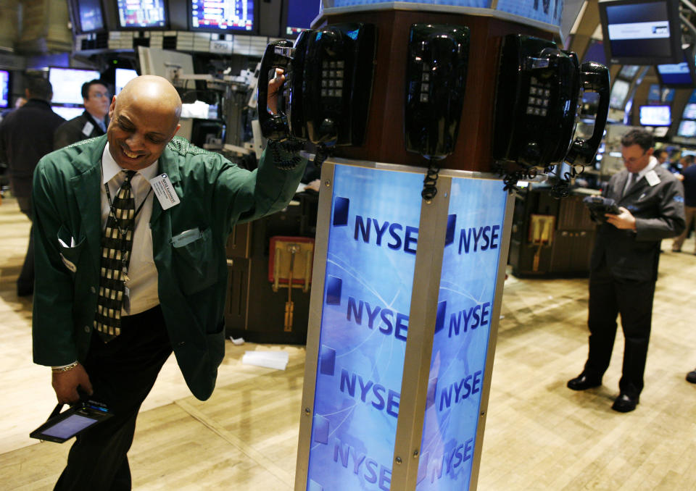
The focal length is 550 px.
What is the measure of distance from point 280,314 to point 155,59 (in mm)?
2598

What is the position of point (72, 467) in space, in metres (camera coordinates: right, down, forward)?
(-0.86, 0.69, 1.71)

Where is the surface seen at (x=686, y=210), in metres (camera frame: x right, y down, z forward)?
(6.07, -0.63, 9.82)

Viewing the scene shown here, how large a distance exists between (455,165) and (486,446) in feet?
7.35

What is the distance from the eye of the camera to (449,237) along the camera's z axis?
4.62 ft

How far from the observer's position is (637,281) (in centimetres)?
357

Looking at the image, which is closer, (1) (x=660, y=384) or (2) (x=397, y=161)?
(2) (x=397, y=161)

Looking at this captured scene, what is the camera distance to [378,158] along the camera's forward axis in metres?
1.43

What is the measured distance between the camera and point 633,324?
3.65m

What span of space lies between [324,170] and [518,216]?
5.92 meters

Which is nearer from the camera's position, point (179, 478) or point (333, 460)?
point (333, 460)

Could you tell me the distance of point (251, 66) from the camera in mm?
5707

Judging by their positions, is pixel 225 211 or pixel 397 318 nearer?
pixel 397 318

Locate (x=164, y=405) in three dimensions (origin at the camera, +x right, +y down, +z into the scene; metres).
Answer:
(-1.09, 0.95, 3.24)

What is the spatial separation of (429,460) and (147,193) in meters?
1.17

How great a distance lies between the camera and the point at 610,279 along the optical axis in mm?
3740

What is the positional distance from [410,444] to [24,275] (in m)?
4.57

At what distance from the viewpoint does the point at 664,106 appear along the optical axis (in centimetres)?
1131

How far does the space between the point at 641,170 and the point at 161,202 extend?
10.5ft

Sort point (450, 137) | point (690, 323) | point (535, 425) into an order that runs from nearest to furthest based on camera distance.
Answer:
point (450, 137) < point (535, 425) < point (690, 323)

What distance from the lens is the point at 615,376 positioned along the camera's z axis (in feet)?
14.1

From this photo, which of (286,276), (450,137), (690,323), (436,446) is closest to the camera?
(450,137)

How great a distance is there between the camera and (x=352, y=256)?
1.55 m
